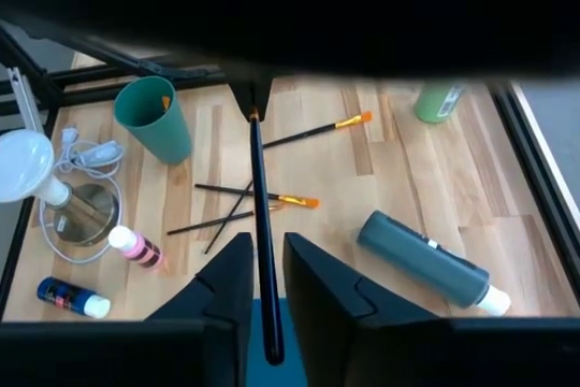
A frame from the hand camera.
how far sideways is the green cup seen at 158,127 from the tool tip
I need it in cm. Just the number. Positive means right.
-12.2
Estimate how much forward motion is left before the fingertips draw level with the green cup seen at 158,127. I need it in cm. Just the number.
37.1
